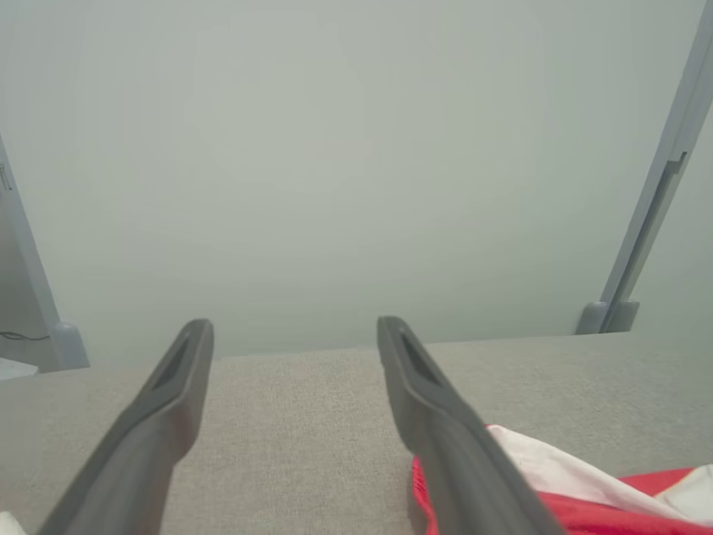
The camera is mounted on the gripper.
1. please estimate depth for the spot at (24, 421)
308 millimetres
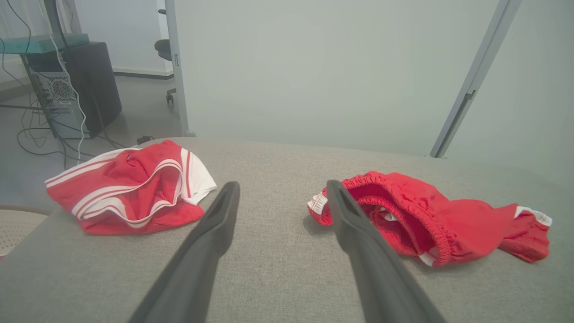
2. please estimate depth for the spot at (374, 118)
815 millimetres
